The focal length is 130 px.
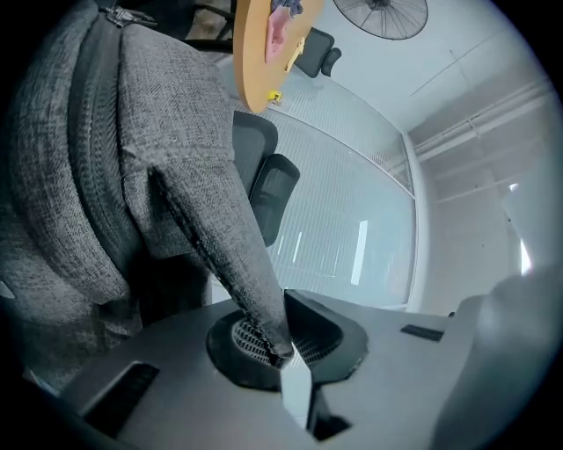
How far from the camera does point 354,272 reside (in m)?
0.730

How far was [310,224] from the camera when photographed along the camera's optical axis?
2.261 ft

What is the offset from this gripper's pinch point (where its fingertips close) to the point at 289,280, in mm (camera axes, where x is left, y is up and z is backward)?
(-29, -226, -511)

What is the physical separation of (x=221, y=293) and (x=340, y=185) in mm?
886

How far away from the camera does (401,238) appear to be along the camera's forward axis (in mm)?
913

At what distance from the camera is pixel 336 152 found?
2.667ft

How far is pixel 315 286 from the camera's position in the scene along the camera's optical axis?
65.2 centimetres

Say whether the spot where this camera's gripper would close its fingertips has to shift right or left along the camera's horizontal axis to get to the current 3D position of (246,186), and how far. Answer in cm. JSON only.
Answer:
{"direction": "left", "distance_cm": 12.9}

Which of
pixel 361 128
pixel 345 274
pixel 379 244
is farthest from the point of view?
pixel 361 128

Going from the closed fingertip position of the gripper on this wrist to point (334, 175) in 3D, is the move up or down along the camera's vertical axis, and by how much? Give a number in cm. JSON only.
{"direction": "up", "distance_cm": 36.3}

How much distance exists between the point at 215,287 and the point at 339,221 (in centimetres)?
73.4

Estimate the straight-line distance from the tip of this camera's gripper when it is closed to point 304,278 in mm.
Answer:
588

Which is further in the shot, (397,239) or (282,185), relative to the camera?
(397,239)

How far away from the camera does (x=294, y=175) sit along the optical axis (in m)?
0.459

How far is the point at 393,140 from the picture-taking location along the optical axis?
44.99 inches

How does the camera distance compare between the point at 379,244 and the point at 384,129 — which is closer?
the point at 379,244

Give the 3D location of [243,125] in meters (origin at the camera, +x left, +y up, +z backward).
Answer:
(0.114, 0.290, -0.327)

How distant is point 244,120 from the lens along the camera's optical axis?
1.040 ft

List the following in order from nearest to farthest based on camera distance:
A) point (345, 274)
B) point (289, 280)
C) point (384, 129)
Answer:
point (289, 280) < point (345, 274) < point (384, 129)

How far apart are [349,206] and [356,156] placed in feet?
1.422

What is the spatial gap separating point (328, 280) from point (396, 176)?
1.190 meters

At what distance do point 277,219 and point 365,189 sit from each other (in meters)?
0.719

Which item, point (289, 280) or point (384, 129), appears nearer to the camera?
point (289, 280)

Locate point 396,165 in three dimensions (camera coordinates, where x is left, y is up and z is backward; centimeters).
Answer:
(-115.8, 59.7, -103.9)

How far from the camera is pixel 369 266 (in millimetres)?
773

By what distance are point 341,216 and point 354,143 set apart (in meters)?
0.650

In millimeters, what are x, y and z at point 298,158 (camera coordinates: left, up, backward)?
(-95, 383, -725)
